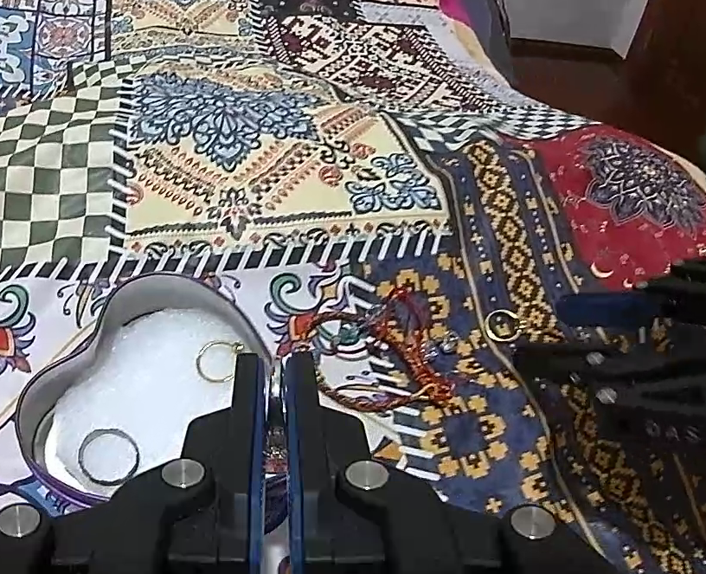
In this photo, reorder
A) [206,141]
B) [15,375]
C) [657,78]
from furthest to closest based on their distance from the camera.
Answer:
[657,78] > [206,141] > [15,375]

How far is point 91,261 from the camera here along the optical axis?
0.231 meters

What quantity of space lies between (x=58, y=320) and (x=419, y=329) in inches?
6.81

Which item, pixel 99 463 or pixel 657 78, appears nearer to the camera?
pixel 99 463

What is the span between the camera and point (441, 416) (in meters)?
0.234

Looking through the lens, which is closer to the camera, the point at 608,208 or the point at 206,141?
the point at 206,141

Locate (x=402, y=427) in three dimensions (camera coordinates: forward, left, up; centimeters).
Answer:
(22.7, -2.3, -6.1)

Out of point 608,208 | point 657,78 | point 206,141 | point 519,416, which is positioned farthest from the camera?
point 657,78

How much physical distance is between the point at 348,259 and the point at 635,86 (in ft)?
7.131

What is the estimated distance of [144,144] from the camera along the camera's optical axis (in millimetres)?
264

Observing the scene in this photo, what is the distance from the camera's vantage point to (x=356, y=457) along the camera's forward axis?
0.300 feet

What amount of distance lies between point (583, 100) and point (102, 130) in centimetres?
192.3

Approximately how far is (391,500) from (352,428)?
0.024 meters

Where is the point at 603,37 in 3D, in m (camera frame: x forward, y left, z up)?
(1.943, -1.127, 1.032)

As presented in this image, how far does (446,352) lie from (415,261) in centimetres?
5.0

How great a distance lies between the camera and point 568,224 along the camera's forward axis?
32.6 cm

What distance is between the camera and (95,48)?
46.9cm

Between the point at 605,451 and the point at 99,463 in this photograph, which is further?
the point at 605,451

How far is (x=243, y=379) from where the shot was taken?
0.109 meters

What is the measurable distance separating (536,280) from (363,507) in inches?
9.92

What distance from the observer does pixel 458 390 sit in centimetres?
24.7

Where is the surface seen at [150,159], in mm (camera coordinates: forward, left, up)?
(265, 108, 68)

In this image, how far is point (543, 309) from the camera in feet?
0.967
